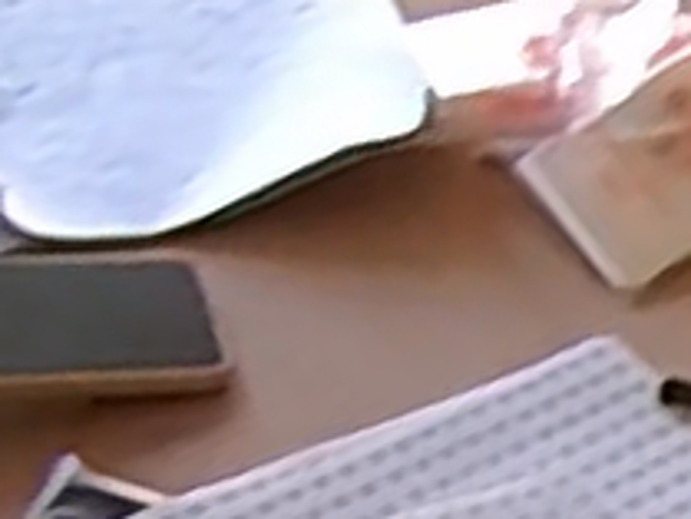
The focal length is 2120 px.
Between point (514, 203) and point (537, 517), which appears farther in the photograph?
point (514, 203)

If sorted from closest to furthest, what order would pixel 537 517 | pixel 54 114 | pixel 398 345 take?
pixel 537 517, pixel 398 345, pixel 54 114

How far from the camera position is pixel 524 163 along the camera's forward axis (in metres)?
0.89

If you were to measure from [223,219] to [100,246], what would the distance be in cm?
5.4

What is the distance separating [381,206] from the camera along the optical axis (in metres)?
0.89

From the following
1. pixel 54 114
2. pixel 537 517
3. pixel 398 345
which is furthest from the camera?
pixel 54 114

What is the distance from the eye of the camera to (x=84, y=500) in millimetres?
755

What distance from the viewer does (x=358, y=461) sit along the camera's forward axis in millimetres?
771

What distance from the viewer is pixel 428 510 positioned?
747 millimetres

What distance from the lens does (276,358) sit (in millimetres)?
836

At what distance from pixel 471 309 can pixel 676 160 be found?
0.11 m

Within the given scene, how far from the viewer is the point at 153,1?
3.345 feet

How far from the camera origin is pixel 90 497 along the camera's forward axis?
0.76 metres

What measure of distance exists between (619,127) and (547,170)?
0.04m

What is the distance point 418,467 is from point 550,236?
154 mm

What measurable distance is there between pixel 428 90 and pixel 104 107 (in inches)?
6.49

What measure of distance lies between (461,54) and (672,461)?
231 millimetres

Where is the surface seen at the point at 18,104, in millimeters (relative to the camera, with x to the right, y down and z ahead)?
(-147, -70, 952)

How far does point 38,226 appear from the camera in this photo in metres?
0.87

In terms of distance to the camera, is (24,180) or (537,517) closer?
(537,517)

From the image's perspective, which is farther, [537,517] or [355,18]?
[355,18]

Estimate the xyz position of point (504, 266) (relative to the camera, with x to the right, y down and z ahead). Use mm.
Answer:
(66, 3, 877)

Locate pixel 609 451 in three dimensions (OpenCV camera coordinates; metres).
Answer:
(0.098, 0.071, 0.780)
